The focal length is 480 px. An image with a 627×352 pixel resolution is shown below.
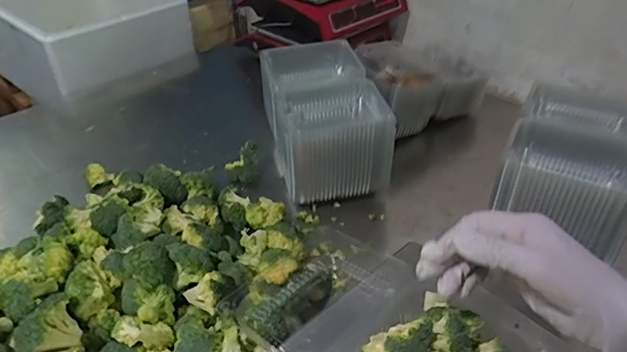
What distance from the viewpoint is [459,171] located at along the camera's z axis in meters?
0.919

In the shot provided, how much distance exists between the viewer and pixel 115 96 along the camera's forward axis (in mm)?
1208

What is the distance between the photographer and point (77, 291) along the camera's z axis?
56.3cm

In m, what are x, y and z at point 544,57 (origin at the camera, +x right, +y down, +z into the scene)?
(0.501, -0.256, 1.030)

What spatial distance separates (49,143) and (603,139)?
1.009 m

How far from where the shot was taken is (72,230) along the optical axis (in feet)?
2.416

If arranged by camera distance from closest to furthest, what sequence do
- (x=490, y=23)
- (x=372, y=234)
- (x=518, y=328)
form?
(x=518, y=328) → (x=372, y=234) → (x=490, y=23)

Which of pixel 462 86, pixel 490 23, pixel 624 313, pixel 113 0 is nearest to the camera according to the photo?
pixel 624 313

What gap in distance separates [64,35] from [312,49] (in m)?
0.639

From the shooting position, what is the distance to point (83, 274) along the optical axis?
574 millimetres

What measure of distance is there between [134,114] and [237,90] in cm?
25.4

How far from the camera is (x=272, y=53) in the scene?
3.020ft

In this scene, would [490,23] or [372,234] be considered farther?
[490,23]

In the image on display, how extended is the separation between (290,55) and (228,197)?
12.41 inches

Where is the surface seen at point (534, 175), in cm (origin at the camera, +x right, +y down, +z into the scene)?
(28.3, -0.1, 61.0)

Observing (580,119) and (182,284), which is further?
(580,119)

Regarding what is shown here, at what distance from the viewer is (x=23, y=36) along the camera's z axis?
120.4 cm

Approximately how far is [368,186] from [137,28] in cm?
81.2

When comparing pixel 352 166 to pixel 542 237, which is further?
pixel 352 166

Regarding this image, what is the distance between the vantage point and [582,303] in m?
0.325

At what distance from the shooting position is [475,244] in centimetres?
34.6

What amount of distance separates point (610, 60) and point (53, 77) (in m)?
1.261

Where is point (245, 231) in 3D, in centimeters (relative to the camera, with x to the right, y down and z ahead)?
(-10.5, 8.7, 73.8)
